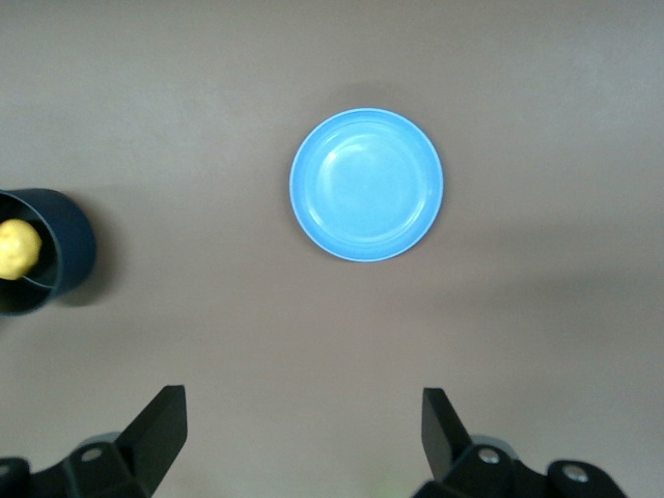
- Along the approach direction, how far must the gripper still advance to reach the plate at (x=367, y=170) (m)?
- 0.381 metres
- Must the end effector translate rightward to align with the plate?
- yes
- up/down in my cam frame to face the plate
- up
